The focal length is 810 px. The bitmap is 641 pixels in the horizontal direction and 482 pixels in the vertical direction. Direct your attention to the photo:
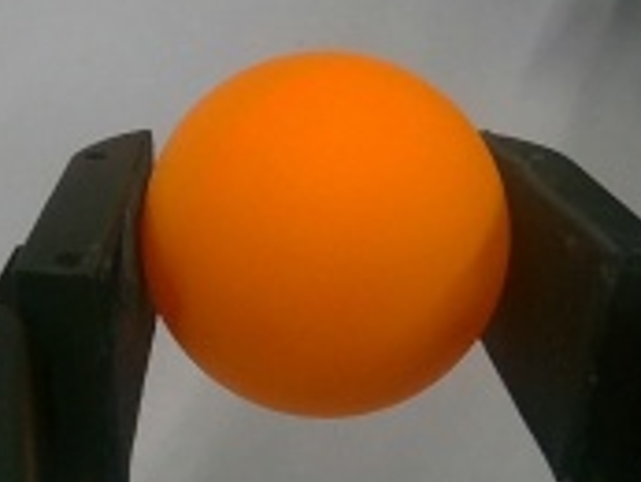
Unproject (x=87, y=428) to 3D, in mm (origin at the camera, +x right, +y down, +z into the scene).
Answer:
(-23, 18, 78)

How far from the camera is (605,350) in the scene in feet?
0.260

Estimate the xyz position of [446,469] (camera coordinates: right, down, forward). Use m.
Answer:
(0.027, 0.049, 0.183)

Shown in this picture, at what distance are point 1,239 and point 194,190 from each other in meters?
0.108

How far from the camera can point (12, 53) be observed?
0.651 feet

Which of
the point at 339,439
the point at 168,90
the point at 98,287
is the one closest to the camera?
the point at 98,287

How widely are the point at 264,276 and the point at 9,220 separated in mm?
117

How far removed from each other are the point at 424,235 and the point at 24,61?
150 millimetres

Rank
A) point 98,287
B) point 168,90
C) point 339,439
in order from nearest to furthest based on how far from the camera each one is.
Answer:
1. point 98,287
2. point 339,439
3. point 168,90

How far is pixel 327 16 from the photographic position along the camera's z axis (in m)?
0.235

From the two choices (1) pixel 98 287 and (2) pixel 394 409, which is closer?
(1) pixel 98 287

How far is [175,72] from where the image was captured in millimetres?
211

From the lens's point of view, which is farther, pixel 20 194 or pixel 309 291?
pixel 20 194

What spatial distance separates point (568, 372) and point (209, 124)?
45mm

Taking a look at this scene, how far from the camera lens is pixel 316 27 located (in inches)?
9.12

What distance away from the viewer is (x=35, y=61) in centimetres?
19.9

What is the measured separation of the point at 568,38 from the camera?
25.9 centimetres

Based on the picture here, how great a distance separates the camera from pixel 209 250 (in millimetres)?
84

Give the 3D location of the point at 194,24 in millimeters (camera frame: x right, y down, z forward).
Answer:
(-36, -61, 220)

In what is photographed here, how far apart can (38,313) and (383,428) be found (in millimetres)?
121

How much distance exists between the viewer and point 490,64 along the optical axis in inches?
9.62

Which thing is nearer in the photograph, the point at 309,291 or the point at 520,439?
the point at 309,291
